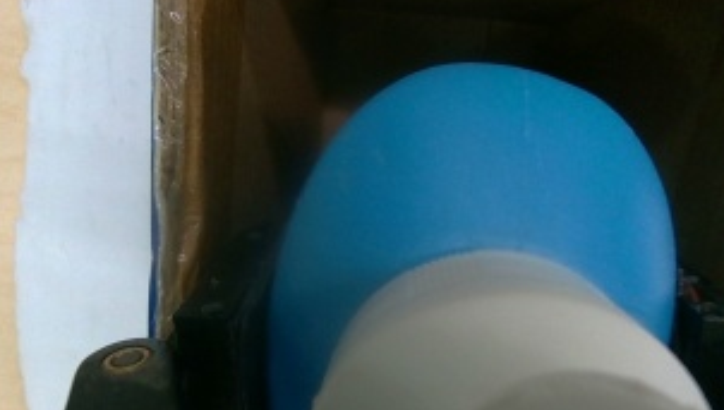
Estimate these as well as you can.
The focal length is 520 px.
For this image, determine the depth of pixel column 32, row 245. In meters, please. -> 0.266 m
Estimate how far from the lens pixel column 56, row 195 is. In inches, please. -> 10.2 in
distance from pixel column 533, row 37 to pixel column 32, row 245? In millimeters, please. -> 260 mm
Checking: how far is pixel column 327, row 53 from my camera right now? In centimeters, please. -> 22.2 cm
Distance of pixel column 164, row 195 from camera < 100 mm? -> yes
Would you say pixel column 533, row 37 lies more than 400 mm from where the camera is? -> no
